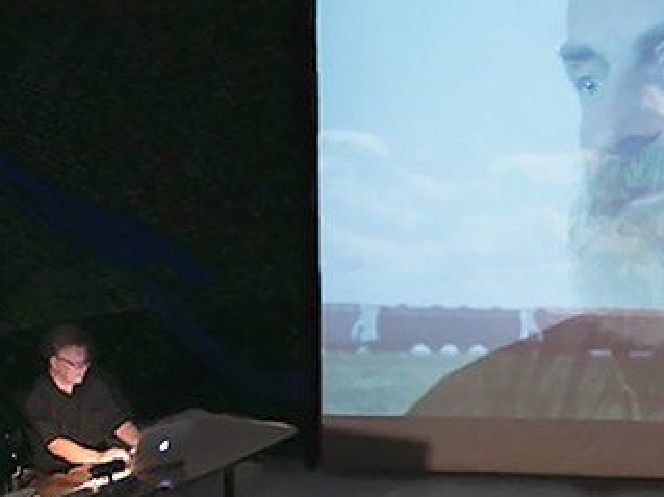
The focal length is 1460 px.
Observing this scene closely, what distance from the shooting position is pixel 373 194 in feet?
22.4

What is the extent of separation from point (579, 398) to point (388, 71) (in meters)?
1.76

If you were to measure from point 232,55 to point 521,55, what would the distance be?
1323 millimetres

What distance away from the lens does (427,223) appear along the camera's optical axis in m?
6.83

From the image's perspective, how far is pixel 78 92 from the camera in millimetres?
6689

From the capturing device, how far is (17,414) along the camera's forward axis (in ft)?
21.1

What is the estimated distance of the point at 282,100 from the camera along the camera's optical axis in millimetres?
6806

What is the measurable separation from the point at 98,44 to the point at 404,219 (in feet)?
5.22

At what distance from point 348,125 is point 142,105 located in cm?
94

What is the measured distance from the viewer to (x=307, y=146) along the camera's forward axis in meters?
6.81

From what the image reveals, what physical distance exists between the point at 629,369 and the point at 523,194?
950mm

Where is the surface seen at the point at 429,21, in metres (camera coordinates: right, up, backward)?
(0.45, 1.04, -6.77)

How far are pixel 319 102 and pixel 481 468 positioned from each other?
1885 millimetres

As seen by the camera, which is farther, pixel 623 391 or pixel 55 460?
pixel 623 391

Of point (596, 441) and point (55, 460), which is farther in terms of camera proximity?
point (596, 441)

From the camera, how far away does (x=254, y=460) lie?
6.95 metres

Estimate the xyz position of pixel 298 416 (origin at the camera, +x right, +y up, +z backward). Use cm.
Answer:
(-16, -80, -695)

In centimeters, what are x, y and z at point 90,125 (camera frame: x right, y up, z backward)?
(-109, 55, -672)

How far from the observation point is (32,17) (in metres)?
6.60

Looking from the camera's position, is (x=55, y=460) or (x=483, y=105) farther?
(x=483, y=105)

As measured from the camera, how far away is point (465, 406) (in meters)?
6.89
